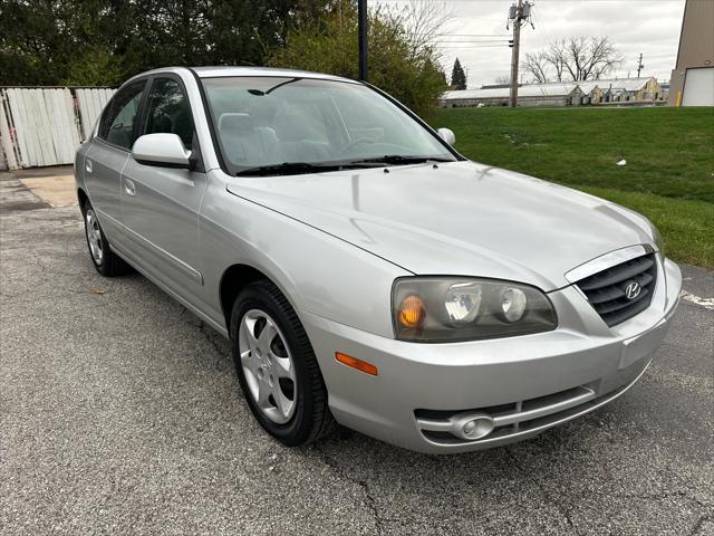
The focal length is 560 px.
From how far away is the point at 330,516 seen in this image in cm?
198

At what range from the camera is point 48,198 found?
28.8ft

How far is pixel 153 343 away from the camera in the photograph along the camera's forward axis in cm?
339

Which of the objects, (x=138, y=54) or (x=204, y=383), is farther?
(x=138, y=54)

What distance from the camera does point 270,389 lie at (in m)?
2.36

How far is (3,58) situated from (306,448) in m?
21.1

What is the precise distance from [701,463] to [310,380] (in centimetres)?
162

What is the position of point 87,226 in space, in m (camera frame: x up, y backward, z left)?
(0.36, -4.82, 2.33)

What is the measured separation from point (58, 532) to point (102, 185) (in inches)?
108

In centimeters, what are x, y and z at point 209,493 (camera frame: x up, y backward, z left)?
(-84, -209, 55)

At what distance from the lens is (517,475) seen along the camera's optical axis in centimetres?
219

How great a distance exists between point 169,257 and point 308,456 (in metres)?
1.39

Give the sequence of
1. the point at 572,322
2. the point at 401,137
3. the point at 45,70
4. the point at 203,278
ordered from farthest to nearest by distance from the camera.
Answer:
1. the point at 45,70
2. the point at 401,137
3. the point at 203,278
4. the point at 572,322

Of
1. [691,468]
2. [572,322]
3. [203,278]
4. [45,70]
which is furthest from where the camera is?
[45,70]

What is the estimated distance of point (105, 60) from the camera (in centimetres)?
1725

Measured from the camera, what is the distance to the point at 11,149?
11.8 metres

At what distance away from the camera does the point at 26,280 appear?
4.63 metres

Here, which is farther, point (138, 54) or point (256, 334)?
point (138, 54)

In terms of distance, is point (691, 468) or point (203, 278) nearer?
point (691, 468)

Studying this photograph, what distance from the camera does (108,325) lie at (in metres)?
3.68

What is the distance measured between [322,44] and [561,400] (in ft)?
42.1

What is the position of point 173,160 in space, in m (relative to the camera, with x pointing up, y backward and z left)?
(0.51, -2.65, 0.87)

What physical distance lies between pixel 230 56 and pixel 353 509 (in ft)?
79.7
